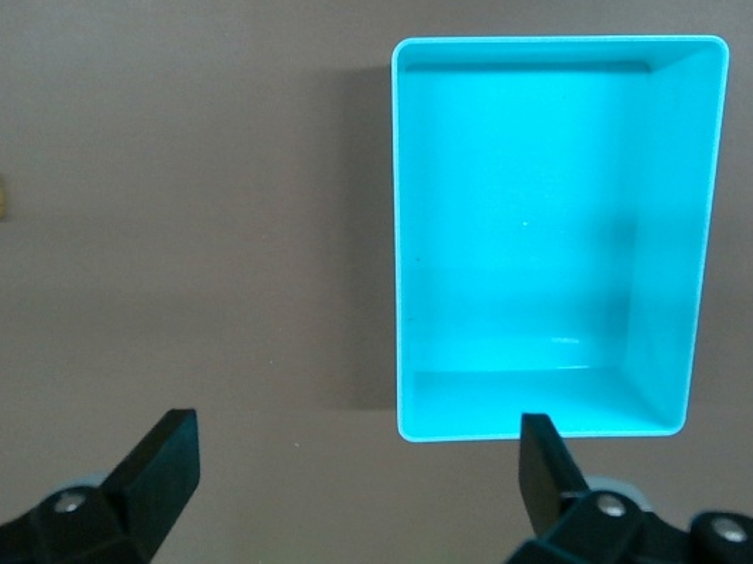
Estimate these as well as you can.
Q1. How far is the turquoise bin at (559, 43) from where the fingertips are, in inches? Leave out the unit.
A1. 12.6

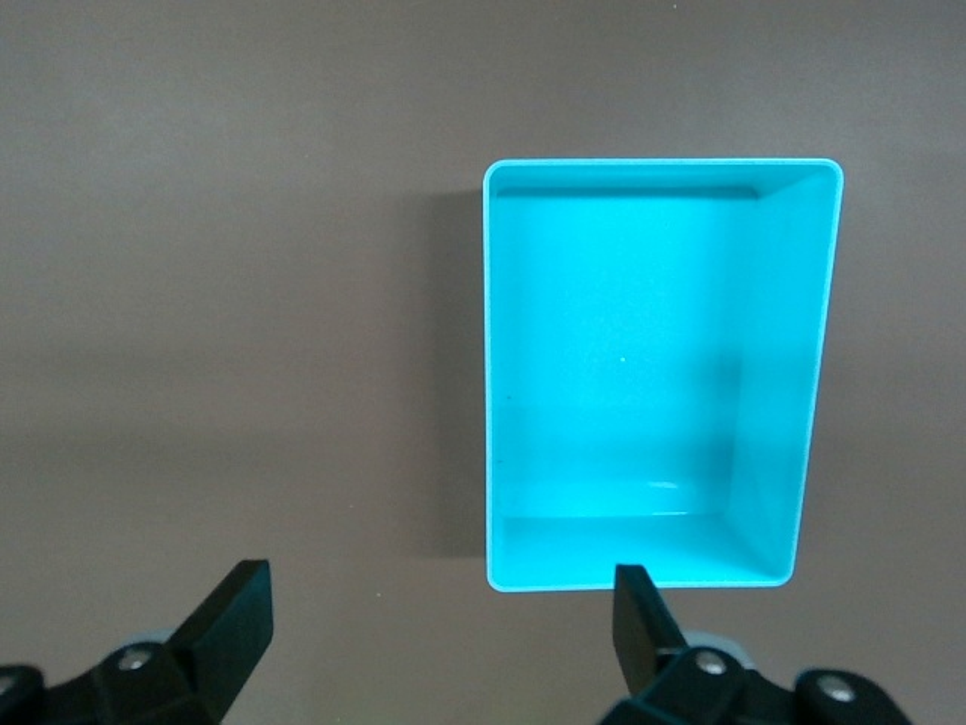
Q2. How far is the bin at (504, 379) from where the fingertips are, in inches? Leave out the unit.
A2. 13.9

